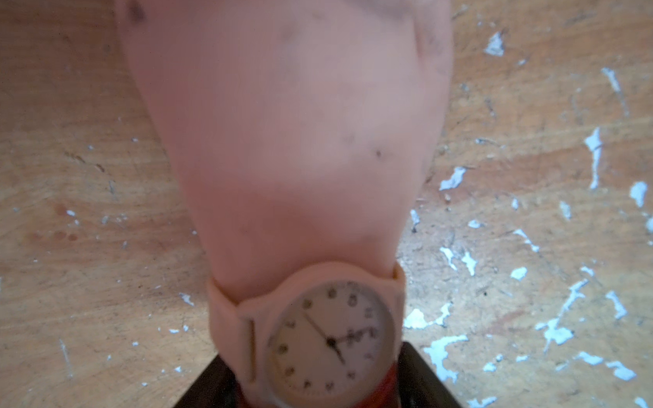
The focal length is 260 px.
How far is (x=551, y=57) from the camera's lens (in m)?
0.09

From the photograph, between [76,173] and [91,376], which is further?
[91,376]

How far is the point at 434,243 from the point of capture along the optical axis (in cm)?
11.0

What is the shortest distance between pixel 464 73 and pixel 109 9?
0.12m

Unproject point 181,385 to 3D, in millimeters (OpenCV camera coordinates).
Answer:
(-72, 85, 126)

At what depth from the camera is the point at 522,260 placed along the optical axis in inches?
4.43

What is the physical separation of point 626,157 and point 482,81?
6.3 cm

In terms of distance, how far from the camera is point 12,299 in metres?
0.11

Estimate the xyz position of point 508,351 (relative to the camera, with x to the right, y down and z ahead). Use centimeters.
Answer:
(8.4, 6.4, 12.3)

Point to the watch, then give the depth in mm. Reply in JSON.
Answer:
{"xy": [327, 341], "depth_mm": 58}

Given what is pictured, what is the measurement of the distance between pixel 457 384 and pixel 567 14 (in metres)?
0.15

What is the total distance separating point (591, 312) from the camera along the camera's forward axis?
0.390 feet

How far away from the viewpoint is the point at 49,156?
0.324 ft

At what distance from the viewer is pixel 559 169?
10.4cm

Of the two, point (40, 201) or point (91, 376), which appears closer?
point (40, 201)

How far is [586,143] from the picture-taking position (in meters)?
0.10

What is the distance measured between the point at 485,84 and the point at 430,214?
48 mm
